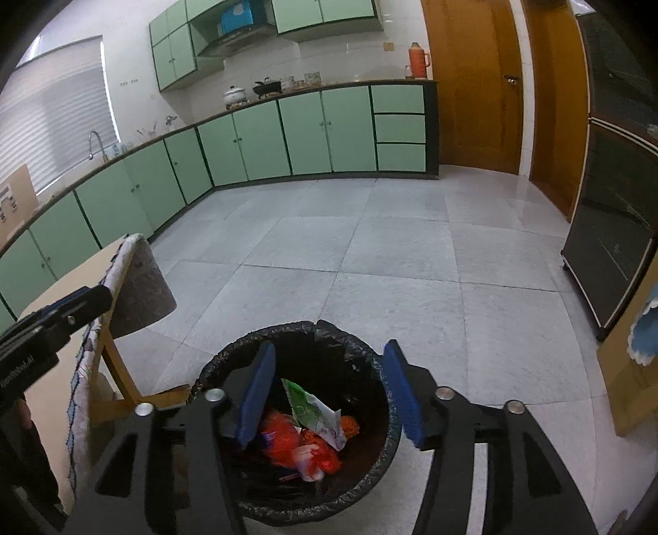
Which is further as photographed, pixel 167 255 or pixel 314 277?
pixel 167 255

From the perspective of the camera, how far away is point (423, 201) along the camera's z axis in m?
1.439

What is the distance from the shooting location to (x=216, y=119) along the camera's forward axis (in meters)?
1.803

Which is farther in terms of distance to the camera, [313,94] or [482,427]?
[313,94]

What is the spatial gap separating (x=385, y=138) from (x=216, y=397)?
1.941 metres

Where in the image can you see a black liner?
(372, 481)

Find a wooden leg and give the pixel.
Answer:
[119,370]

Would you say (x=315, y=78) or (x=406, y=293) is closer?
(x=406, y=293)

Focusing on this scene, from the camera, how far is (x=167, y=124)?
196.5 centimetres

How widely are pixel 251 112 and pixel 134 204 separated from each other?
1.207 meters

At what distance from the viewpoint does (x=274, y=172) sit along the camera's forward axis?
6.774 ft

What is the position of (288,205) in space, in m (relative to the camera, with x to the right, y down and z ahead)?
(-0.272, -0.503, 1.643)

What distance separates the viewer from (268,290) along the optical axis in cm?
100.6

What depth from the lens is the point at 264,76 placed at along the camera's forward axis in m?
1.879

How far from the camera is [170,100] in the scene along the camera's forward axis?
6.250ft

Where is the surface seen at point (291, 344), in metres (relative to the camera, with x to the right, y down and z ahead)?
(-0.067, 0.114, 0.439)

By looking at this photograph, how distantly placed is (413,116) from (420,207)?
28.66 inches

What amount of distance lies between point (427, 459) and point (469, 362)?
1.039ft

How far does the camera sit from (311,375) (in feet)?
1.467
